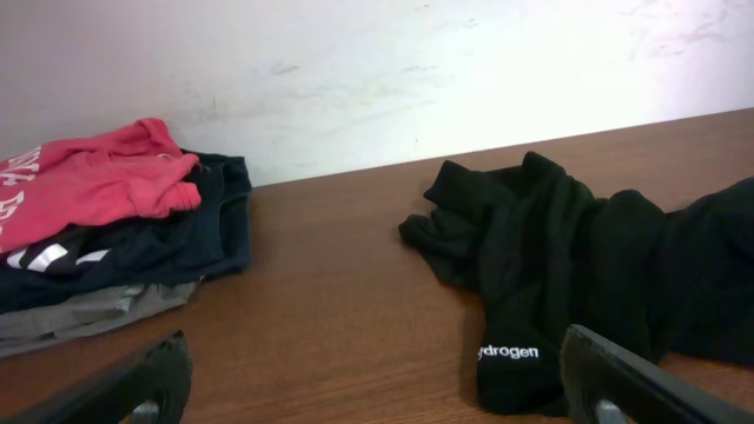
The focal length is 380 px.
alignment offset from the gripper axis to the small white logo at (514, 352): Right 3.9 in, then down 5.6 in.
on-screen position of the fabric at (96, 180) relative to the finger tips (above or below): Above.
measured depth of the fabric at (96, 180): 15.0 in.
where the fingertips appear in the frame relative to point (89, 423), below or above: Above.
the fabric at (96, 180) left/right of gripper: Left.
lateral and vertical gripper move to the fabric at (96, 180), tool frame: Left 11.2 in, then down 2.6 in.
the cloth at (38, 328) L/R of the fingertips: Left.
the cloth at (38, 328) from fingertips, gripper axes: Left 12.2 in, then down 6.9 in, then forward 7.6 in.
